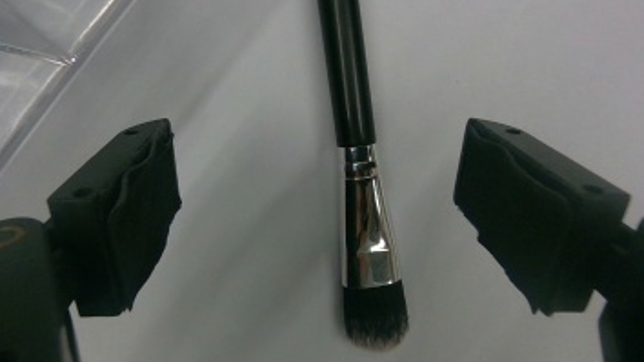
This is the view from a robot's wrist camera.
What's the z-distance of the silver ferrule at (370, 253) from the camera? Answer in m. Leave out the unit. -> 0.124
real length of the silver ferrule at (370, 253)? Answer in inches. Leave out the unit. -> 1.8
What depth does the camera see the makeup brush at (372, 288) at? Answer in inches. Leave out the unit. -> 4.9
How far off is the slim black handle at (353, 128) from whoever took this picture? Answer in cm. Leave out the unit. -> 11.8
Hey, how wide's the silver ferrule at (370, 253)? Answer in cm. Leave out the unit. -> 1.4
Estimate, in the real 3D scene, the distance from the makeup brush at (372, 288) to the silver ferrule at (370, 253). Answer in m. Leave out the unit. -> 0.012
